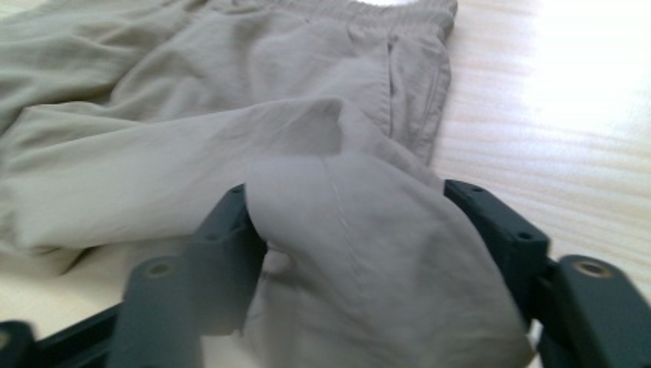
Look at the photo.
In terms of distance from the camera, does pixel x=633, y=132 exceed pixel x=40, y=40?
nope
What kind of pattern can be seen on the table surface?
Light wood grain
distance camera pixel x=418, y=68
roughly 0.199 m
Between pixel x=536, y=32 and the cloth near x=369, y=253, which is nearer the lens?
the cloth near x=369, y=253
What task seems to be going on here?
Folding or handling a garment
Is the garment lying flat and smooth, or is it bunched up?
Bunched up and wrinkled
how about pixel x=528, y=230, is it farther than 0.11 m from the camera
nope
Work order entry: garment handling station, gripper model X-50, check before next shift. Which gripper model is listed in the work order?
The work order lists gripper model X-50.
